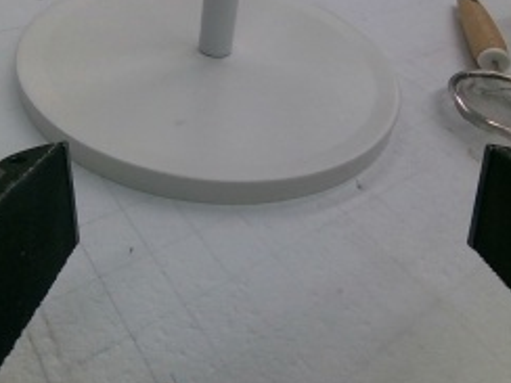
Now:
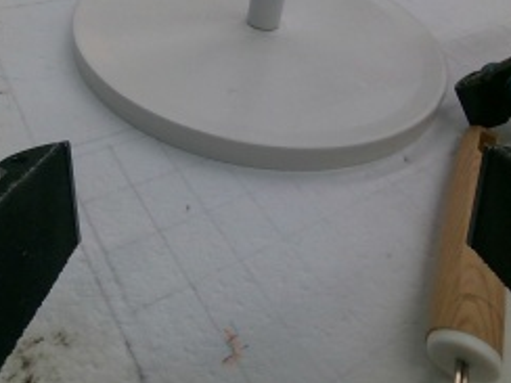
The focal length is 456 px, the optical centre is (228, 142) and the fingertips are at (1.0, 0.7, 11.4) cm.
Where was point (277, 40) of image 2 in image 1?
[229, 68]
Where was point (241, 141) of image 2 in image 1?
[188, 176]
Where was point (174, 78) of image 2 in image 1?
[121, 111]
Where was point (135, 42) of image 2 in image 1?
[81, 74]
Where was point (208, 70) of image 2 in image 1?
[156, 101]
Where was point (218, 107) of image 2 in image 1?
[165, 141]
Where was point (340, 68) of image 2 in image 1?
[292, 94]
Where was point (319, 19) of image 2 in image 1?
[272, 44]
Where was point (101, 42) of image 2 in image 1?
[46, 75]
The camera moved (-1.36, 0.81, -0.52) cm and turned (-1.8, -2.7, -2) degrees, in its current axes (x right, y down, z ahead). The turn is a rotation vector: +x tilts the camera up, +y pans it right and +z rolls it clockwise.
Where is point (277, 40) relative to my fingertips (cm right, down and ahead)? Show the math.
In image 1: (229, 68)
Lens distortion: small
With the camera's turn undone = (229, 68) rotated by (1.8, 2.7, 2) degrees = (253, 54)
Parallax in x = 253 - 277 = -24 px
Pixels from centre = 253 - 228 = 25 px
Depth = (focal length × move right - pixels from centre × move ahead) / parallax = (456 × (-1.36) - 25 × (-0.52)) / (-24) = (-620.16 - (-13)) / (-24) = -607.16 / (-24) = 25.3 cm
Right of the camera = (x - centre x) × depth / focal length = (277 - 228) × 25.3 / 456 = 2.7 cm
Down from the camera = (y - centre y) × depth / focal length = (40 - 142) × 25.3 / 456 = -5.7 cm
From the fingertips = (right, down, depth) - fingertips = (2.7, -5.7, 25.3) - (1.0, 0.7, 11.4) = (1.7, -6.4, 13.9) cm
If I closed now, would that point be between the fingertips? no
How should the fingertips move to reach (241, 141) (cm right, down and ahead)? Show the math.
In image 1: (188, 176)
Lens distortion: small
With the camera's turn undone = (188, 176) rotated by (1.8, 2.7, 2) degrees = (209, 161)
Parallax in x = 209 - 241 = -32 px
Pixels from centre = 209 - 228 = -19 px
Depth = (focal length × move right - pixels from centre × move ahead) / parallax = (456 × (-1.36) - (-19) × (-0.52)) / (-32) = (-620.16 - 9.88) / (-32) = -630.04 / (-32) = 19.7 cm
Right of the camera = (x - centre x) × depth / focal length = (241 - 228) × 19.7 / 456 = 0.6 cm
Down from the camera = (y - centre y) × depth / focal length = (141 - 142) × 19.7 / 456 = 0.0 cm
From the fingertips = (right, down, depth) - fingertips = (0.6, 0.0, 19.7) - (1.0, 0.7, 11.4) = (-0.4, -0.7, 8.3) cm
If I closed now, would that point be between the fingertips? no
